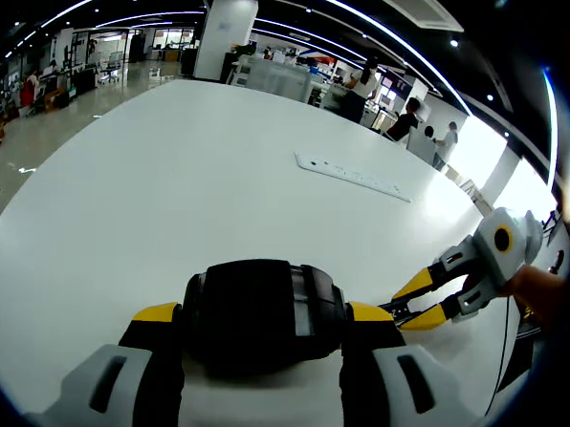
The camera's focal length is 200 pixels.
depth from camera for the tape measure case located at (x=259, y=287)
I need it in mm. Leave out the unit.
84
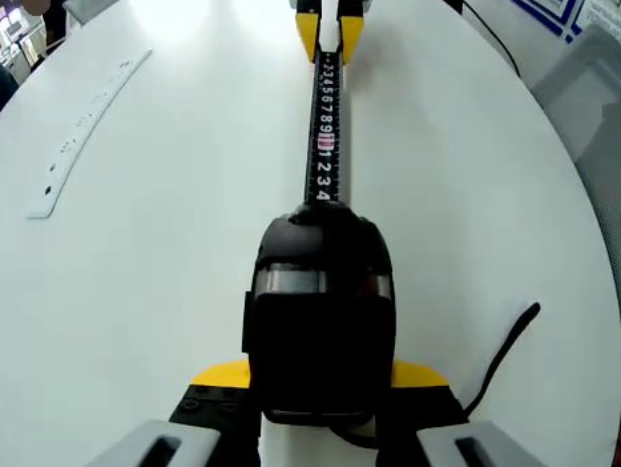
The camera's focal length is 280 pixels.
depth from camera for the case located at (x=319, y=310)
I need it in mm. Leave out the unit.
74
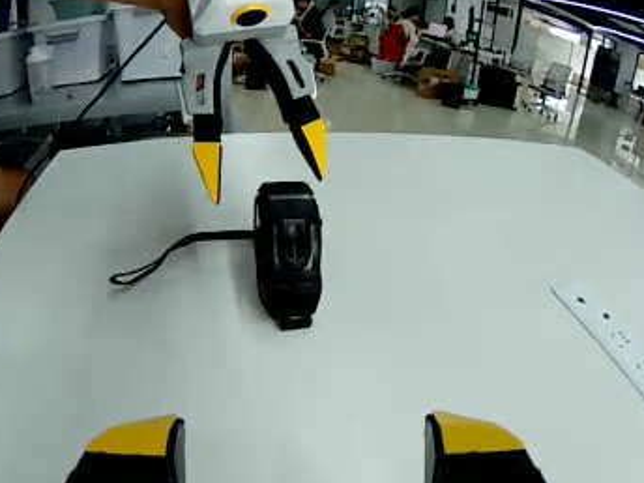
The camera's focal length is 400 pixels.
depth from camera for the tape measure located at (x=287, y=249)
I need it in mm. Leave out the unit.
268
